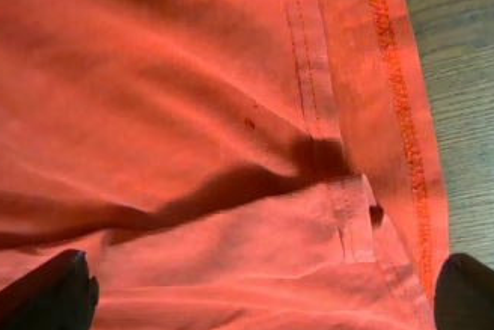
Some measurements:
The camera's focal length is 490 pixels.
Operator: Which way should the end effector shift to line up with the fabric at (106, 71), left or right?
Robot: Left
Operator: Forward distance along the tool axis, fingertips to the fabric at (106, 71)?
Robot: 0.154 metres
